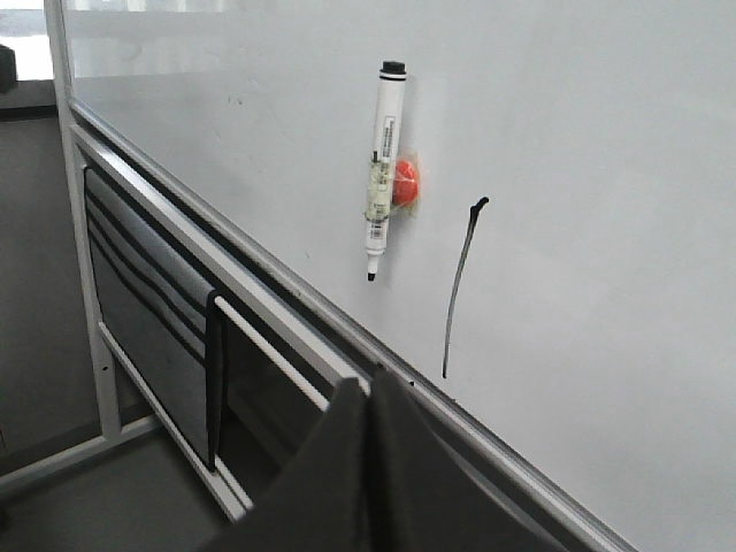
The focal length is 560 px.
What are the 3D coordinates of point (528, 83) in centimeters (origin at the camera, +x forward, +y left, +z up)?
(27.2, -7.5, 8.7)

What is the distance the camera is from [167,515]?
3.723 ft

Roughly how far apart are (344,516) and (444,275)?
11.21 inches

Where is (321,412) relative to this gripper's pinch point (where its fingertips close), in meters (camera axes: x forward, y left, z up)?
(0.409, 0.049, -0.106)

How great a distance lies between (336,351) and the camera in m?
0.477

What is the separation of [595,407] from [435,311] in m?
0.111

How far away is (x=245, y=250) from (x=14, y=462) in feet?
2.927

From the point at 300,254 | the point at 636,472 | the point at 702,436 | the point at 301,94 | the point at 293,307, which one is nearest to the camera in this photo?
the point at 702,436

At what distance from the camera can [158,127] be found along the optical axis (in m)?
0.613

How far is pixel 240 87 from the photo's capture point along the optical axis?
1.528ft

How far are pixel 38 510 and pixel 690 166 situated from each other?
129.2 centimetres

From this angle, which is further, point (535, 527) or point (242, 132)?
point (242, 132)

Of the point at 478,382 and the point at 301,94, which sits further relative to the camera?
the point at 301,94

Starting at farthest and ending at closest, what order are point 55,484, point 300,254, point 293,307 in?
point 55,484, point 293,307, point 300,254

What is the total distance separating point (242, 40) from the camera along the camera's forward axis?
44.7 centimetres

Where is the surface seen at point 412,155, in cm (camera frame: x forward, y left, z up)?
(34.3, -2.4, 6.6)

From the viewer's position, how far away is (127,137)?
2.261 ft

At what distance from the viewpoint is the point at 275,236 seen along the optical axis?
488mm

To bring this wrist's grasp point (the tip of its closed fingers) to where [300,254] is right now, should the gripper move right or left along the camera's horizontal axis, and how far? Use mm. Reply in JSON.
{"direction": "left", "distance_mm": 60}

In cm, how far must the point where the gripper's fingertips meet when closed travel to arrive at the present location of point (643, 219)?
18.3

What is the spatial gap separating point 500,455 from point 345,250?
0.176 metres

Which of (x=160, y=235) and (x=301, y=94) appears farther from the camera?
(x=160, y=235)

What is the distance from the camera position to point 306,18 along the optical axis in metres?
0.383

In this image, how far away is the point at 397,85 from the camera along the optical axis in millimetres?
315

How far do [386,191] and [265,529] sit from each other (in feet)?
0.931

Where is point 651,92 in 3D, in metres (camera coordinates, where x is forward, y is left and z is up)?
(0.232, -0.114, 0.070)

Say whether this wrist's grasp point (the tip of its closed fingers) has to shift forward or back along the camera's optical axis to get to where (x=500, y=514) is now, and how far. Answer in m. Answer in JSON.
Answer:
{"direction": "back", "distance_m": 0.049}
